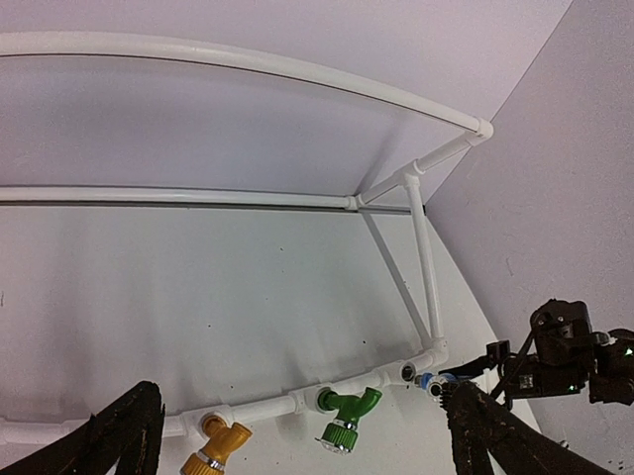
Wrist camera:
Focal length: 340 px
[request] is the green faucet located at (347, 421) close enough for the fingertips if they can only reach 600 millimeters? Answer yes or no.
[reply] Yes
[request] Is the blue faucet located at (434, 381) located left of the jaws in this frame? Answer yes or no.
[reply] No
